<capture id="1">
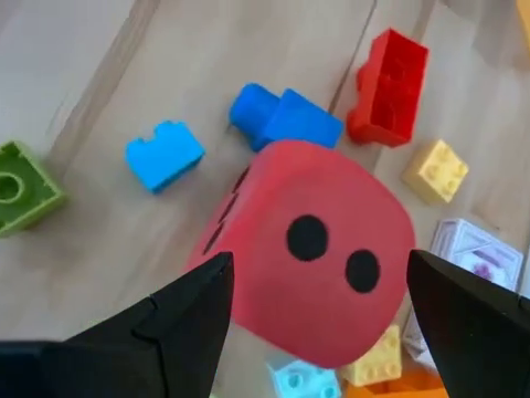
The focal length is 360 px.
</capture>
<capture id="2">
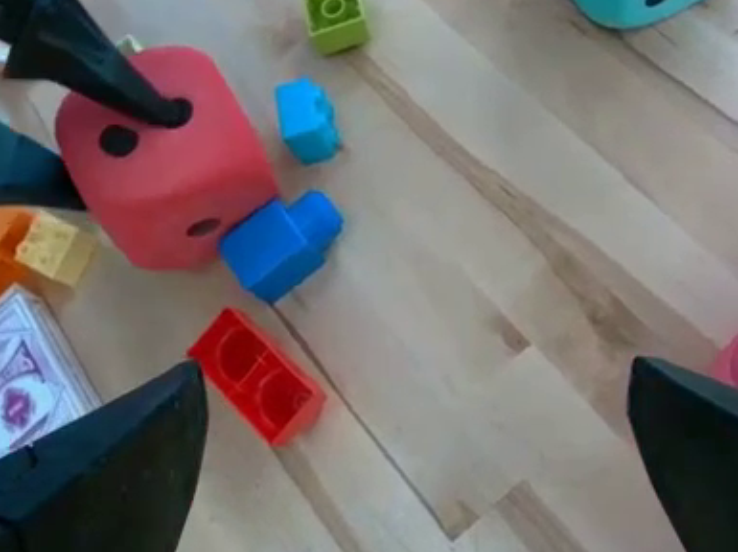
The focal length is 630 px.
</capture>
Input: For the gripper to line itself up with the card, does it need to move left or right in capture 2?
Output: Left.
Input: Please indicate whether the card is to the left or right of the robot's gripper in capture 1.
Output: Right.
